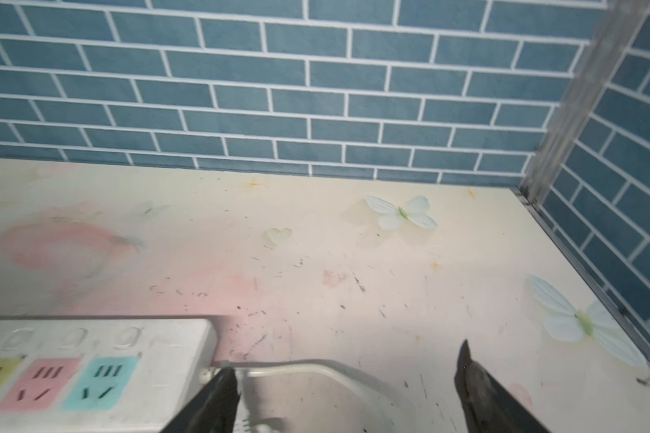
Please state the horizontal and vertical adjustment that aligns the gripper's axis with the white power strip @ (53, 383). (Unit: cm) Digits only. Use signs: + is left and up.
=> (+21.5, -10.3)
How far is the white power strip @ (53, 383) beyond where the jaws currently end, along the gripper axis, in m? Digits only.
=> 0.065
